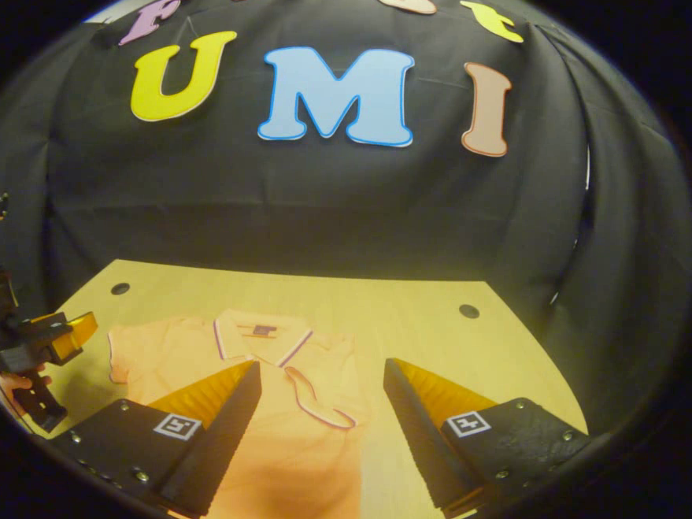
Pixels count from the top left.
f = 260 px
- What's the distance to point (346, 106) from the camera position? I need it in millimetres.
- 475 millimetres
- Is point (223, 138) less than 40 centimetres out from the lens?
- No
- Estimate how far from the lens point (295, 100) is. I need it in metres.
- 0.460 metres
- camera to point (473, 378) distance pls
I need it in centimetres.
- 32.7 centimetres
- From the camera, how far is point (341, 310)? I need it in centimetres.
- 51.7 centimetres
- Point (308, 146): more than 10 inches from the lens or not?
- Yes
